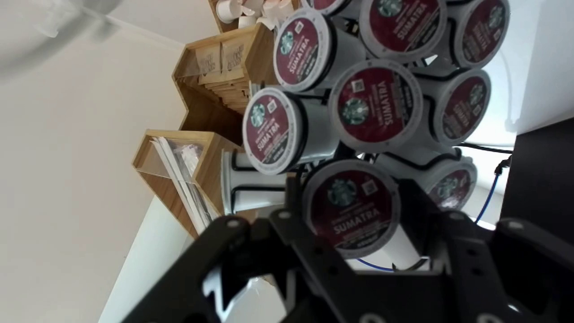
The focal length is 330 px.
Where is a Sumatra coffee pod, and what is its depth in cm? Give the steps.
Pixel: (375, 99)
Endpoints: (329, 111), (422, 101)
Size in pixels = √((422 − 329)² + (111 − 101)²) = 94 px
Real size ≈ 4.8 cm
Depth = focal length × real size / size in pixels = 330 × 4.8 / 94 = 16.9 cm
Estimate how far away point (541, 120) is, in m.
0.600
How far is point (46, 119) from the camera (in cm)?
51.9
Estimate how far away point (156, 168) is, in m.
0.433
